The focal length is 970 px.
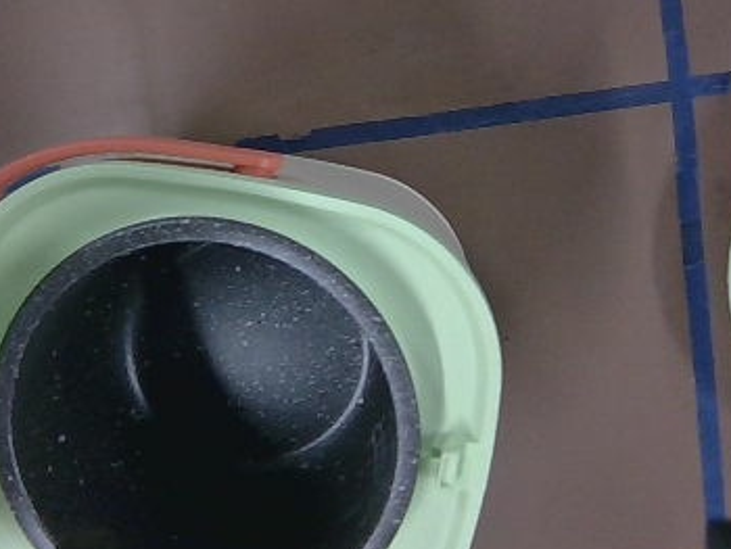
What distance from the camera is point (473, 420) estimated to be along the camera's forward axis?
30.9 cm

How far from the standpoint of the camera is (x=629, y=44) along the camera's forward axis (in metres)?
0.452

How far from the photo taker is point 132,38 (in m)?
0.464

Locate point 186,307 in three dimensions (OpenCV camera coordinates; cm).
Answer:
(-8.2, 1.5, 44.4)

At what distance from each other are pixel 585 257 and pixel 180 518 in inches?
8.86

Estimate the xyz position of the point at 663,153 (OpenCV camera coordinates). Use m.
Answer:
(0.142, -0.058, 0.463)

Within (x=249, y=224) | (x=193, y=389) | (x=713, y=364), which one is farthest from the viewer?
(x=713, y=364)

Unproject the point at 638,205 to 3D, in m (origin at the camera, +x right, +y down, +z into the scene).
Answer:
(0.132, -0.033, 0.469)

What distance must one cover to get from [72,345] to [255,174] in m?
0.107

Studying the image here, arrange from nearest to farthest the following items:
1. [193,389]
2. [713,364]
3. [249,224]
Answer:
[249,224]
[193,389]
[713,364]

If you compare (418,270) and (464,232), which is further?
(464,232)

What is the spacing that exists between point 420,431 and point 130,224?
0.365 feet

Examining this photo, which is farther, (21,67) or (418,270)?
(21,67)

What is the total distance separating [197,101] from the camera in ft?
1.539

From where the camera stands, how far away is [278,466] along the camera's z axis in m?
0.451

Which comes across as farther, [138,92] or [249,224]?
[138,92]

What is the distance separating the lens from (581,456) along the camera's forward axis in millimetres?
497

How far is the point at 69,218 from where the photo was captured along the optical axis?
1.002 feet

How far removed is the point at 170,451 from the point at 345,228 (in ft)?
0.607

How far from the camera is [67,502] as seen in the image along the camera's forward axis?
346 millimetres

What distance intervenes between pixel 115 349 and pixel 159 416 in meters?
0.040

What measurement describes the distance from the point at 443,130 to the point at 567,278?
9.5 centimetres

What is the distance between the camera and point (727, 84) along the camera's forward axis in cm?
45.4
